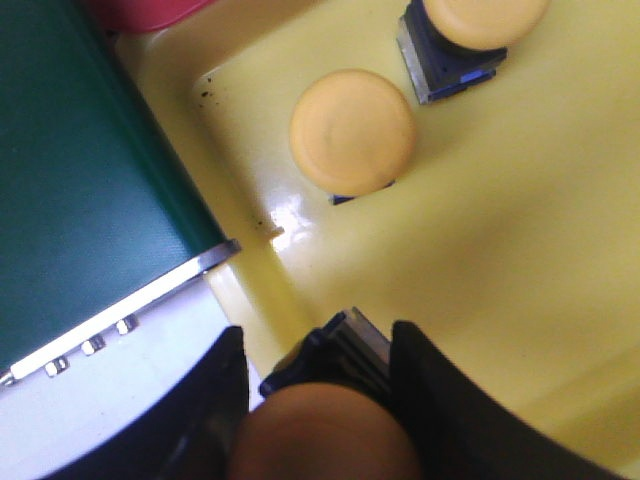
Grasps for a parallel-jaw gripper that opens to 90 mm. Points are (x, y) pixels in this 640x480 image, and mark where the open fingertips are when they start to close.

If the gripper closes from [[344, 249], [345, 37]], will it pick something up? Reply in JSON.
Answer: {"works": true}

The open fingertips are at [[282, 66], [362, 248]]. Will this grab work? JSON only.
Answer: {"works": true}

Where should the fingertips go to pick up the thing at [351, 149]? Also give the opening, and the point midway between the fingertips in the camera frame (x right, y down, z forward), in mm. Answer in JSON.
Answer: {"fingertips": [[266, 133], [434, 156]], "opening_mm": 62, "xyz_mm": [12, -30, 178]}

